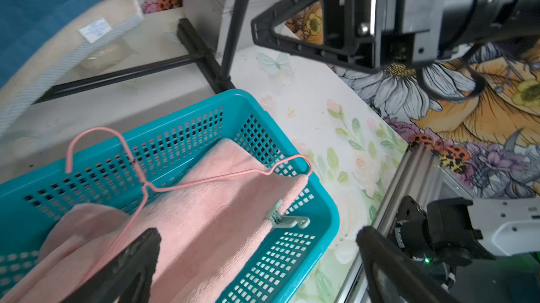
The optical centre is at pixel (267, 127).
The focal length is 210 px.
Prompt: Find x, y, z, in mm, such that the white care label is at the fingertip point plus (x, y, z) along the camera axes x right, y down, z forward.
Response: -223, -174, 185

